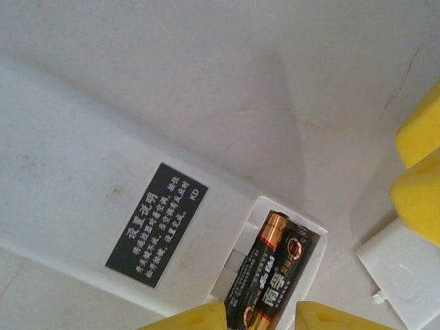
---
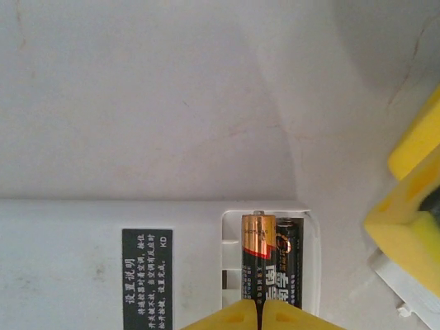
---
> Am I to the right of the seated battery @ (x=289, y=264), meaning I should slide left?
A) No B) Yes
A)
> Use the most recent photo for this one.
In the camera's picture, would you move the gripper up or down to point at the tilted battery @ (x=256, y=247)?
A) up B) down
A)
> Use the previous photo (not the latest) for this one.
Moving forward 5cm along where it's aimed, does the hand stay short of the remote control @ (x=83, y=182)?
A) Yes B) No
B)
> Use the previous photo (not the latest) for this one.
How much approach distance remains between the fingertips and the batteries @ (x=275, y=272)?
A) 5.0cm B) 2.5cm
B)
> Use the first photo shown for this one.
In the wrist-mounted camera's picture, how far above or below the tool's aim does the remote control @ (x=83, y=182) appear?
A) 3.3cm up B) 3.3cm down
A)
